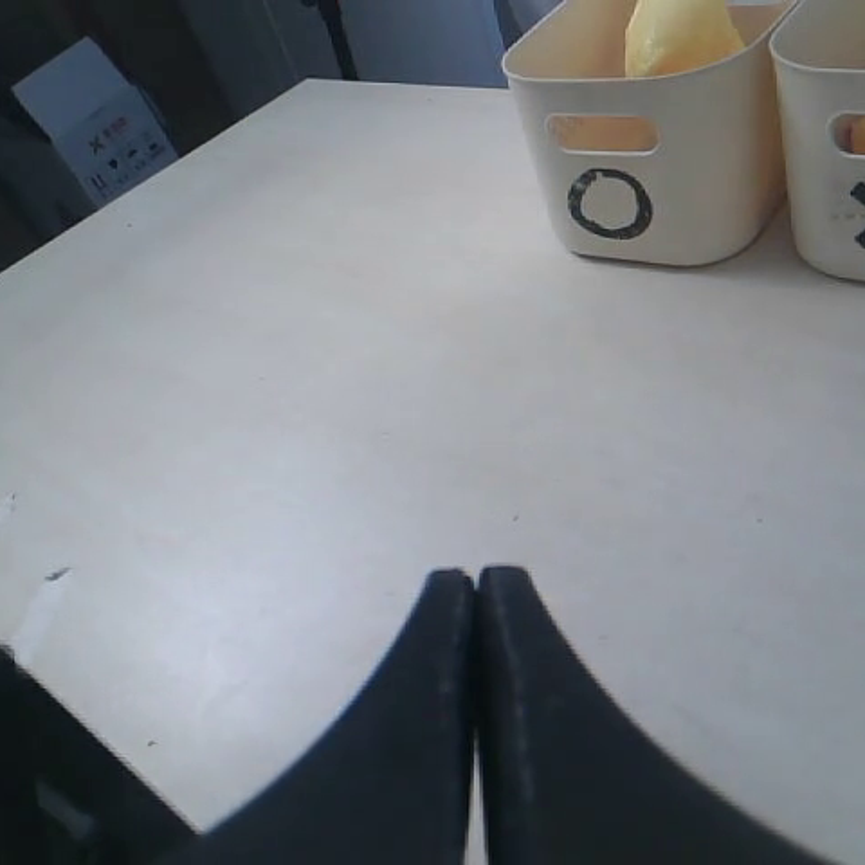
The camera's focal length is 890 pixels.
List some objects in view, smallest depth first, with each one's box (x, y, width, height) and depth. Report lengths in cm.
- beige plastic bin: [503, 0, 286, 265], 55.3 cm
- gray cardboard box: [13, 38, 165, 169], 167.0 cm

